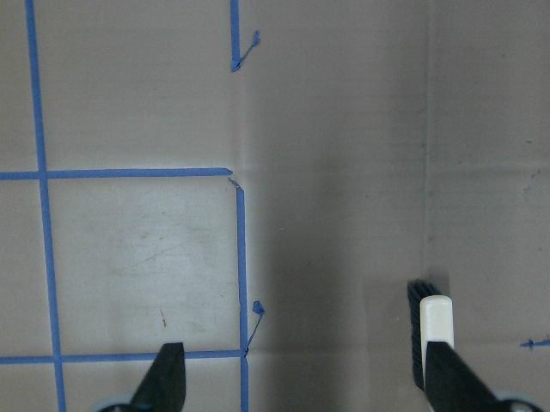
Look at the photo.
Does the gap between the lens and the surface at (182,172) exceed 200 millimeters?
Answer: yes
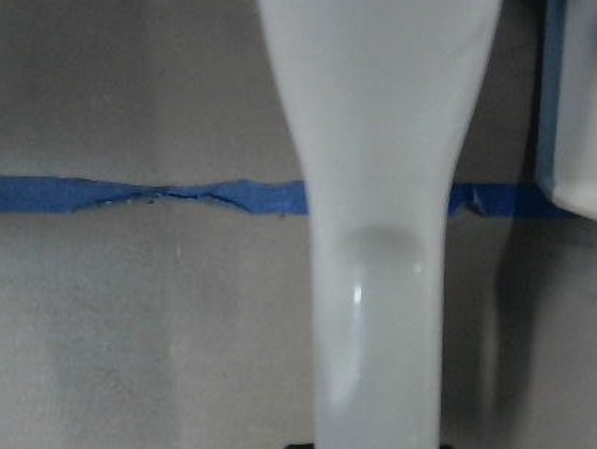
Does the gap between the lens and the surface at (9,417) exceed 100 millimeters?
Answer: yes
